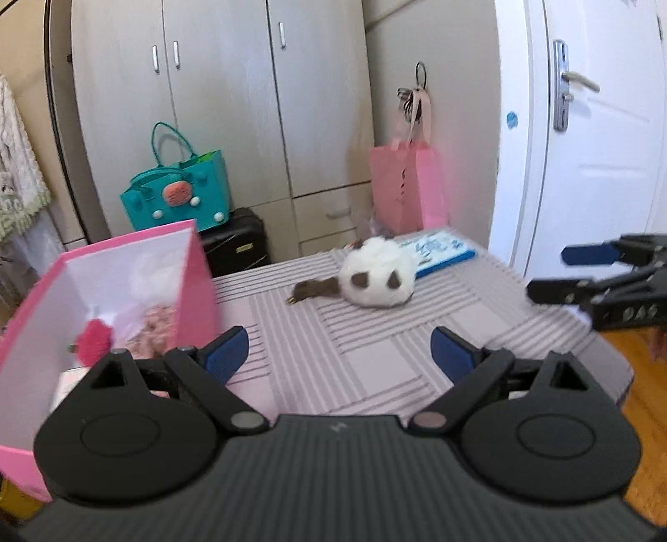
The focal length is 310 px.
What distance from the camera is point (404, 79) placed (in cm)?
85.8

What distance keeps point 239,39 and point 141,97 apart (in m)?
0.374

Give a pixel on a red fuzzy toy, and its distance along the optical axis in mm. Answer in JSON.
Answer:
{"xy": [94, 340], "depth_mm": 255}

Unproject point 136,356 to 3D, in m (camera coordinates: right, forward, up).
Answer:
(-0.182, 0.232, -0.091)

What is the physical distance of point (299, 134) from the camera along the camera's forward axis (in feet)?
3.422

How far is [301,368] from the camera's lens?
0.931 feet

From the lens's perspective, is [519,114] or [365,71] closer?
[519,114]

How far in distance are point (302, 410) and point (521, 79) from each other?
691 millimetres

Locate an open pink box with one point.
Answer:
[196, 284]

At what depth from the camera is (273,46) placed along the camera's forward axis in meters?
0.861

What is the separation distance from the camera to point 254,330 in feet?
1.095

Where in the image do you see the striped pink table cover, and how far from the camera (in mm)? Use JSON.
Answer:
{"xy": [374, 359], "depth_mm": 289}

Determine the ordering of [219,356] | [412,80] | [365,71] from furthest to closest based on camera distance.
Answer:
[365,71], [412,80], [219,356]

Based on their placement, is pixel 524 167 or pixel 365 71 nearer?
pixel 524 167

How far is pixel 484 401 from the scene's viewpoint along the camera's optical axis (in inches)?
2.73

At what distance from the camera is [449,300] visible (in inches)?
14.00

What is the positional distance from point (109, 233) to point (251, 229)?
67.2 centimetres

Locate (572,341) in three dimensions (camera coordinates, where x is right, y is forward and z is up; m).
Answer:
(0.263, 0.263, -0.094)

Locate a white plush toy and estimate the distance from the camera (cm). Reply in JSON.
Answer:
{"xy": [377, 275], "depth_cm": 32.2}

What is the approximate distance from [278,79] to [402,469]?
1.108 m

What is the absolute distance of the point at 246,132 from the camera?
97.0cm

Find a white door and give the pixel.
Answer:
(592, 138)
